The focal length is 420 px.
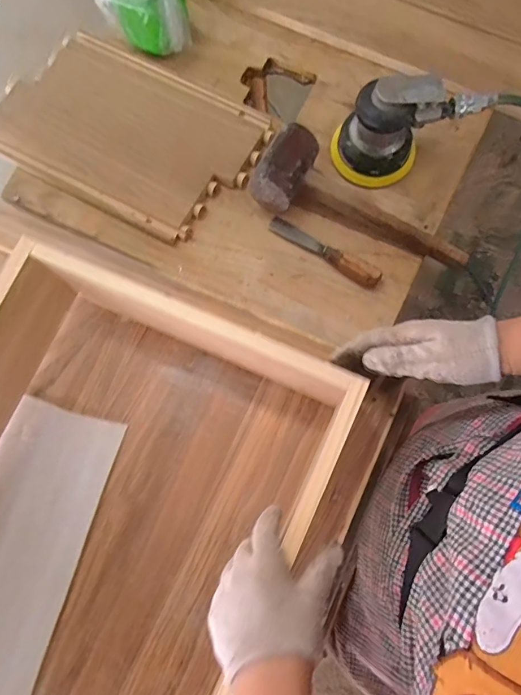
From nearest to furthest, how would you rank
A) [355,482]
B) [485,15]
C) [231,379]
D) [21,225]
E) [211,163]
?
[355,482] → [231,379] → [21,225] → [211,163] → [485,15]

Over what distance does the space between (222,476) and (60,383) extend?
0.228m

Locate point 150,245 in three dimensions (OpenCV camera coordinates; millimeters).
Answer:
(-152, -138, 619)

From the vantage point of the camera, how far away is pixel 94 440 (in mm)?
498

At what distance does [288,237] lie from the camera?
61.3 centimetres

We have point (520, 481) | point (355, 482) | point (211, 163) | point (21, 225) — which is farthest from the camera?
point (211, 163)

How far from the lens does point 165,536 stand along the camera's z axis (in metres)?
0.465

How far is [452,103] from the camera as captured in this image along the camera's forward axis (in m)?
0.584

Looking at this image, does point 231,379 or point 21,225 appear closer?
point 231,379

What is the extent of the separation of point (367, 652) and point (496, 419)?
0.844 ft

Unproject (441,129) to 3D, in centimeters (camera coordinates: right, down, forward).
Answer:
(27.3, -32.3, 66.3)

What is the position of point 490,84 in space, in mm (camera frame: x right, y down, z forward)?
(351, -394, 675)

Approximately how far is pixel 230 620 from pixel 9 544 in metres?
0.322

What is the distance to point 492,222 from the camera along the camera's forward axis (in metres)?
1.513

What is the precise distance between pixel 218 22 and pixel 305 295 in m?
0.499

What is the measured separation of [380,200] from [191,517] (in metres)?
0.496

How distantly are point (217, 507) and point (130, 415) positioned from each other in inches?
5.91

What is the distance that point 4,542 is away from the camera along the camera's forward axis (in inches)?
18.77

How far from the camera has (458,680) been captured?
0.173m

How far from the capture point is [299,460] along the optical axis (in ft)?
1.544

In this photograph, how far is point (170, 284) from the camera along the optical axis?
1.736ft

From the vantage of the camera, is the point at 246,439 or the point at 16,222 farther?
the point at 16,222
